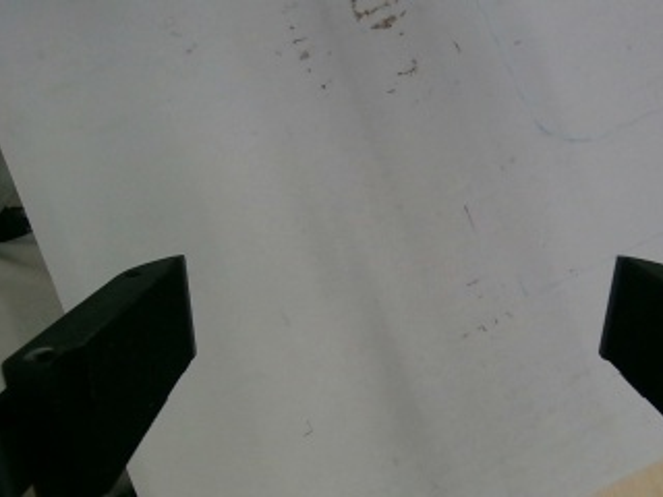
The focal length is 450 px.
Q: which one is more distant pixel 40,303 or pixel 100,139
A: Pixel 40,303.
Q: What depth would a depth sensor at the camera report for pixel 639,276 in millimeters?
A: 85 millimetres.
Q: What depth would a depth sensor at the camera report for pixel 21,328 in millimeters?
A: 379 millimetres.
